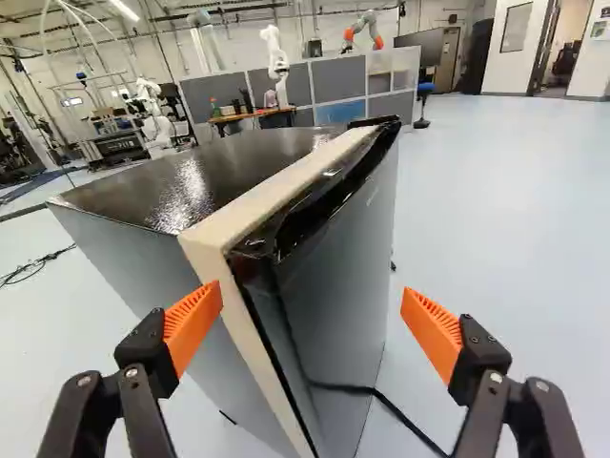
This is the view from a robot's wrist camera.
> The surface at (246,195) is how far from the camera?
0.22 metres
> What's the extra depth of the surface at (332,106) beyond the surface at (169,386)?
3.32 metres
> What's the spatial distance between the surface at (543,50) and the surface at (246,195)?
8.86 metres
